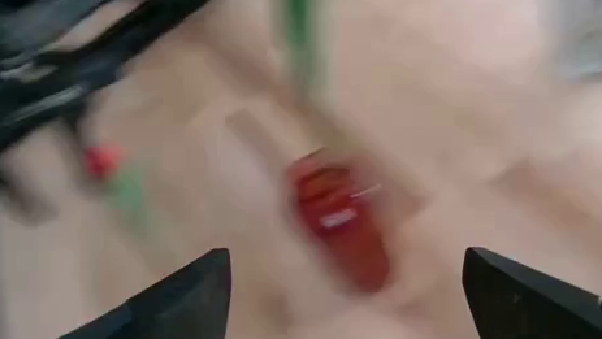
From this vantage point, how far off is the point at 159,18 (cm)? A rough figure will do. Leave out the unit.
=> 61
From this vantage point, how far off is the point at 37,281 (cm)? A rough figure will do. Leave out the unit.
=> 44
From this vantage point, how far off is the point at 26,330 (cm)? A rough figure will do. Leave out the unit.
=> 41
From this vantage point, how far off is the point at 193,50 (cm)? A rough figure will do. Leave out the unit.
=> 57
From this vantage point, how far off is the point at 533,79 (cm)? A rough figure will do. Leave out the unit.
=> 37
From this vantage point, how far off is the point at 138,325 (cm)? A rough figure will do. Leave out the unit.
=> 6
